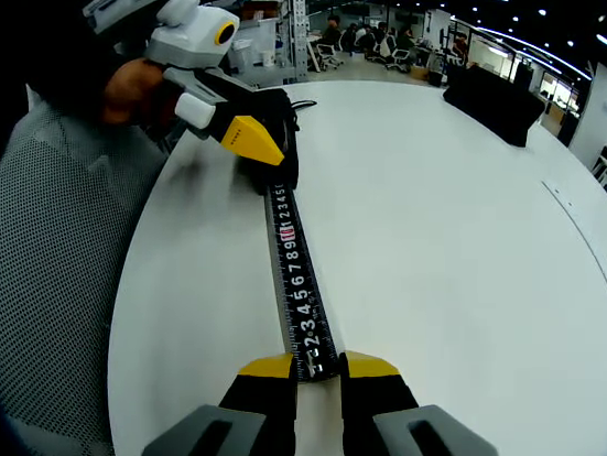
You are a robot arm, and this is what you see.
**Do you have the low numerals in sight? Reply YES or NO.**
YES

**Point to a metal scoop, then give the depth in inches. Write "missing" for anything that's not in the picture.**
missing

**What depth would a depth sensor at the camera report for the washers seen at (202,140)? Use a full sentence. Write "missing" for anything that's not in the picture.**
missing

